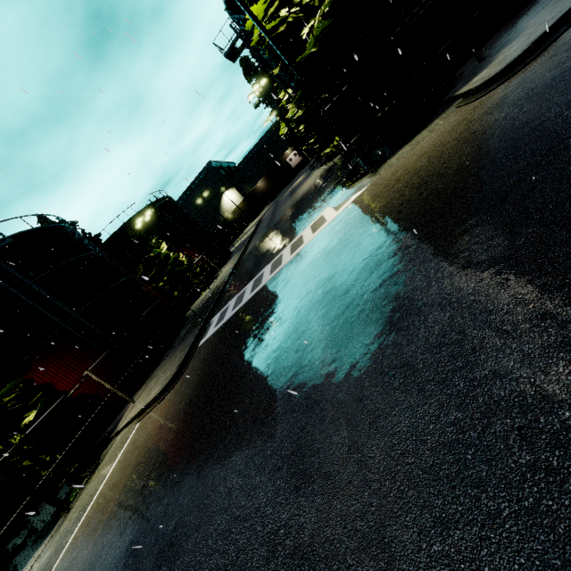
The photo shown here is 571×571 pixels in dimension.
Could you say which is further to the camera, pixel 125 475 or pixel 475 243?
pixel 125 475

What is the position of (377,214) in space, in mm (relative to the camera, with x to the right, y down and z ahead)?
(2694, -2069, 8328)

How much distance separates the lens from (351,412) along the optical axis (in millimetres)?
3832

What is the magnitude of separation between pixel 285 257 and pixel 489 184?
945cm

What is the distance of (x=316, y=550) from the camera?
9.53 feet

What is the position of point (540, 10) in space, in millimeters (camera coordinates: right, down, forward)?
(8420, -9098, 9438)

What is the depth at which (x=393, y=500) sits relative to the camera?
269cm

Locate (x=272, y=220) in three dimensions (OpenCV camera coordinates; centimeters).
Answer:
(-148, -738, 3256)

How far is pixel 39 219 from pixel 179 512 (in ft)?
114

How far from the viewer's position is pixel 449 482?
8.06 ft

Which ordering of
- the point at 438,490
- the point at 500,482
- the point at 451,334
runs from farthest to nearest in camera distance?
1. the point at 451,334
2. the point at 438,490
3. the point at 500,482

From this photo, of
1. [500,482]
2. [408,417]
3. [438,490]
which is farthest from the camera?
[408,417]

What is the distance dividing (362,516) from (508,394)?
180 cm

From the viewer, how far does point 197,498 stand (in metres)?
5.14

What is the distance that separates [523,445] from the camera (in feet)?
7.41

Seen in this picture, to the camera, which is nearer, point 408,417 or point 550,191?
point 408,417

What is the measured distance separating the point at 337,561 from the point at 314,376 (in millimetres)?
2553

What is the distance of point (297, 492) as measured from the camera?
357 cm

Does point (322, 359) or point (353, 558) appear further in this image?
point (322, 359)

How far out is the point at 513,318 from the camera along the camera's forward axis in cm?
305

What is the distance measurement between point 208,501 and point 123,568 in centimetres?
245

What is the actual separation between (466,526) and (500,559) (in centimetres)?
26

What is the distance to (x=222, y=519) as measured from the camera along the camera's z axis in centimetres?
426
